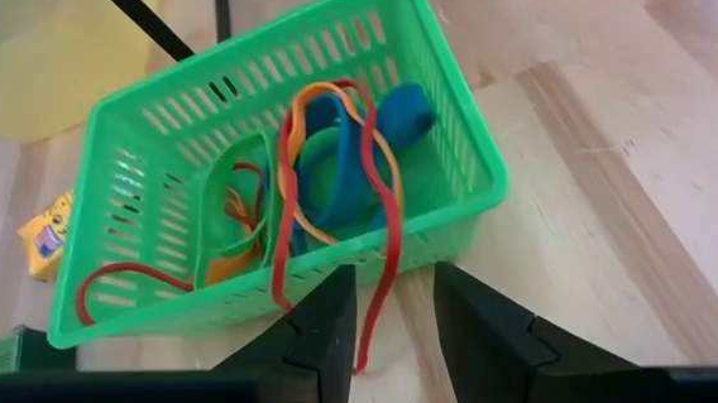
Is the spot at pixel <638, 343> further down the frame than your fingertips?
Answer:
Yes.
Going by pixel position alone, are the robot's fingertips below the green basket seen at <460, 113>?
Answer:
Yes.
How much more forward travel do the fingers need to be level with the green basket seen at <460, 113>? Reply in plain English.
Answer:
3.0cm from the fingertips.
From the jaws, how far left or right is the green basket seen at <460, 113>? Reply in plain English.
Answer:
1.8cm right, roughly.
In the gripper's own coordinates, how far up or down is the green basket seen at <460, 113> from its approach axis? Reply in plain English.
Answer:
Shift 4.3cm up.
